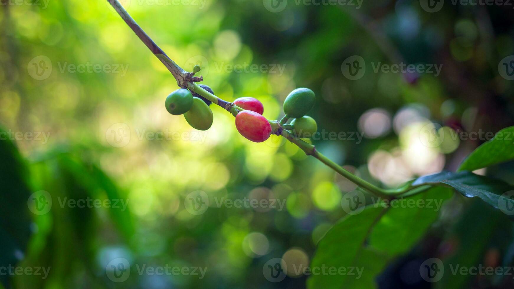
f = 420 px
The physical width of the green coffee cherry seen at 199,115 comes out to 13 millimetres.
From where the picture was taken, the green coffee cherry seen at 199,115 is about 162 millimetres away.
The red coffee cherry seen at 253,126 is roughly 10 millimetres across.
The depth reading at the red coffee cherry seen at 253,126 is 156 millimetres.
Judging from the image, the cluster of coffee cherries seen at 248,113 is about 58 millimetres long.
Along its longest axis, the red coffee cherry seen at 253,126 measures 14 millimetres.
